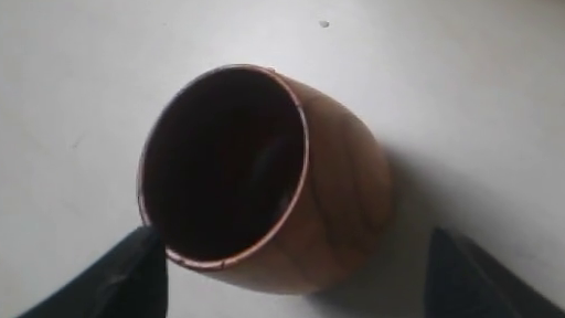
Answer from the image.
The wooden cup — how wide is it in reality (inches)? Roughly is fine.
3 inches
